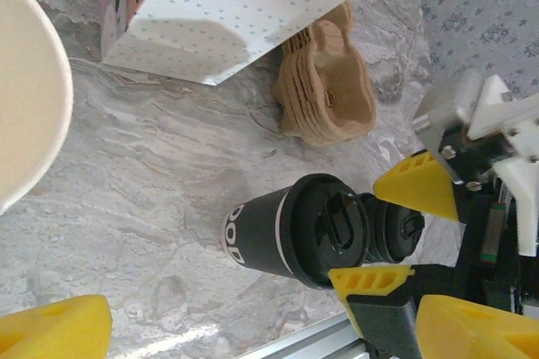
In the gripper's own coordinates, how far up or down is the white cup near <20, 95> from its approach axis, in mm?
45 up
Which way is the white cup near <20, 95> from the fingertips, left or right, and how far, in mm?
92 to the left
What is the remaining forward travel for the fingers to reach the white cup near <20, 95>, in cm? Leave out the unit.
6.3
